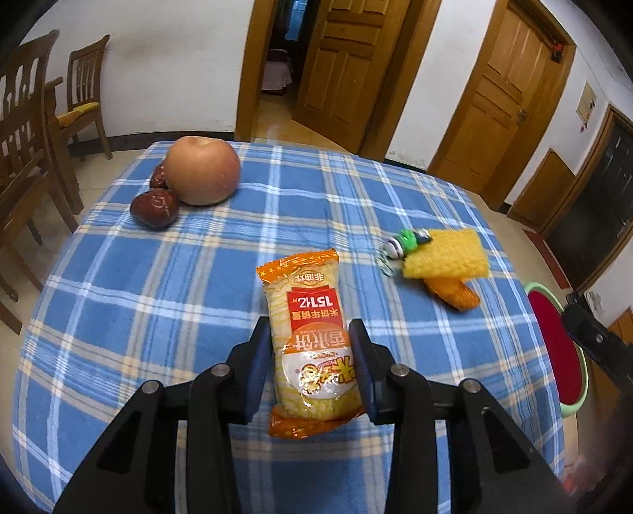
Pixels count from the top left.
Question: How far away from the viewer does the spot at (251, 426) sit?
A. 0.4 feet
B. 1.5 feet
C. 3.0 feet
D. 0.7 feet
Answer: A.

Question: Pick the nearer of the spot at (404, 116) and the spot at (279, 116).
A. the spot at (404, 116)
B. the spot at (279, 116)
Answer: A.

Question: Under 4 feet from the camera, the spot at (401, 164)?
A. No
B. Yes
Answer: A.

